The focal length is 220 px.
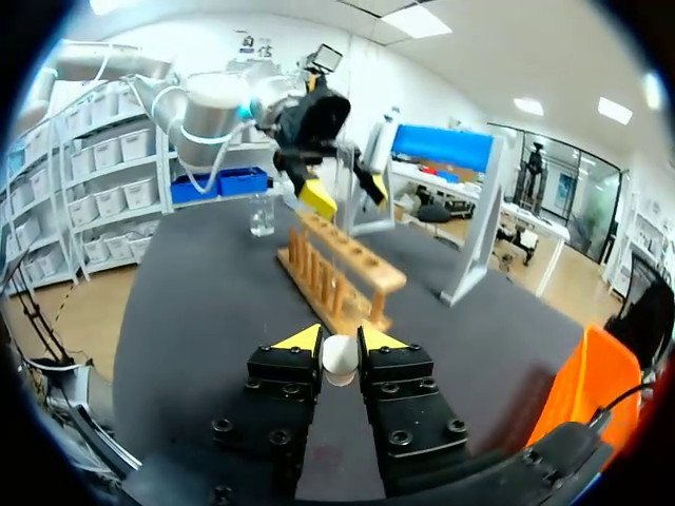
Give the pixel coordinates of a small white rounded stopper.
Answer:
(340, 362)

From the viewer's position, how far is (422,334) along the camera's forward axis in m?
0.263

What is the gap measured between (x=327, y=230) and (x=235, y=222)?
0.355m

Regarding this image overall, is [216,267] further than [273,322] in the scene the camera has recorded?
Yes

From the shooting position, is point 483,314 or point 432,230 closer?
point 483,314

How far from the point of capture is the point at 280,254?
40.1cm

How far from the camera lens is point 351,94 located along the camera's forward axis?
236.5 centimetres

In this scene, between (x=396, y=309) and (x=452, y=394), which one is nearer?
(x=452, y=394)

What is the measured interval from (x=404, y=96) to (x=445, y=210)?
7.671 feet

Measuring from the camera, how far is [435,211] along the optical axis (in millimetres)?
1589

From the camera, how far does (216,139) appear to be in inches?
11.82

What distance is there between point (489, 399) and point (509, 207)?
184.6 centimetres

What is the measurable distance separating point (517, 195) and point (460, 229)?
106.8cm

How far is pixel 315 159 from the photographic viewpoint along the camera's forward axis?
0.282m

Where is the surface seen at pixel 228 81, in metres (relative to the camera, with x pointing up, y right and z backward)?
(0.267, -0.184, -0.250)

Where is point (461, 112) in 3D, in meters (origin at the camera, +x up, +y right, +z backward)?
(2.857, 2.536, -3.595)

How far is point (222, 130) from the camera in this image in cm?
29.6

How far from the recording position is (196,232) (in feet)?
1.570
